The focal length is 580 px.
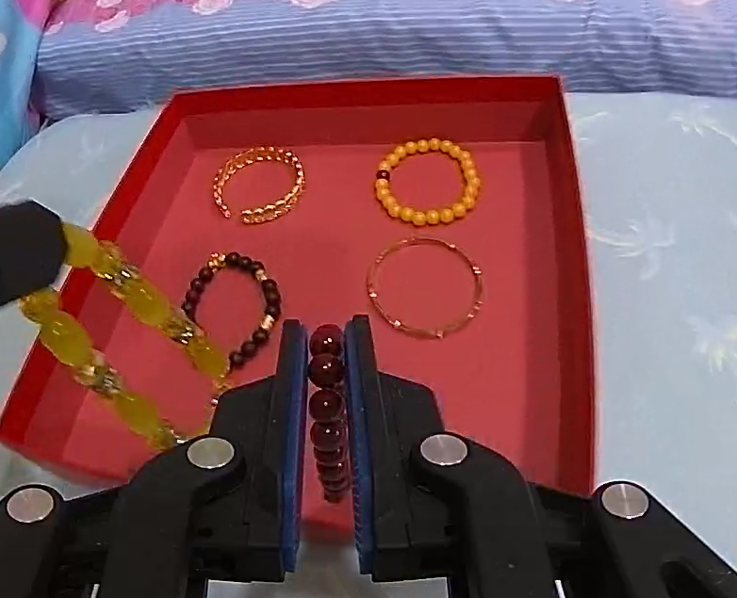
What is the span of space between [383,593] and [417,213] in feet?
0.627

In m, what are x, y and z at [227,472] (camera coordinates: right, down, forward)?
(-0.019, 0.025, 0.079)

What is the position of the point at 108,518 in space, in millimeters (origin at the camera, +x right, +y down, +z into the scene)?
(-36, 33, 75)

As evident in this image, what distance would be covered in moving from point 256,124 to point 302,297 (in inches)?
5.03

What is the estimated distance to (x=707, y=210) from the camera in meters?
0.282

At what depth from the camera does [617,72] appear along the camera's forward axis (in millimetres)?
363

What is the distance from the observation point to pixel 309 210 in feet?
1.086

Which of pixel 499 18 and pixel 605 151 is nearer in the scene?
pixel 605 151

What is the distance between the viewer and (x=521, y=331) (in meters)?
0.266

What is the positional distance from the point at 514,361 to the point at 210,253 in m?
0.177

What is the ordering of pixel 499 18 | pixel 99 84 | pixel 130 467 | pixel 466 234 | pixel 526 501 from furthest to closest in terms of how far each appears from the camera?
pixel 99 84, pixel 499 18, pixel 466 234, pixel 130 467, pixel 526 501

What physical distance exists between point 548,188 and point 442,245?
0.070m

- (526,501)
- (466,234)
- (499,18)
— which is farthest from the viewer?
(499,18)

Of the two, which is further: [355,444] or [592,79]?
[592,79]

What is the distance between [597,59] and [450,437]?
36.3 centimetres

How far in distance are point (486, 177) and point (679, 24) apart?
0.193 meters

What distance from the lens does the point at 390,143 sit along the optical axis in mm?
349

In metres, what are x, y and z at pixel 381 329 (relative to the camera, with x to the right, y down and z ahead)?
(0.006, 0.015, 0.280)

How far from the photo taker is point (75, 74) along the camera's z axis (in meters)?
0.460

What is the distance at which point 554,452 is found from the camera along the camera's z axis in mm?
230

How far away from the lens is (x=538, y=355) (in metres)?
0.258

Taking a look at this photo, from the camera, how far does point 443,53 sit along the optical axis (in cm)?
38.4

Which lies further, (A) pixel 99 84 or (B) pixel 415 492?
(A) pixel 99 84
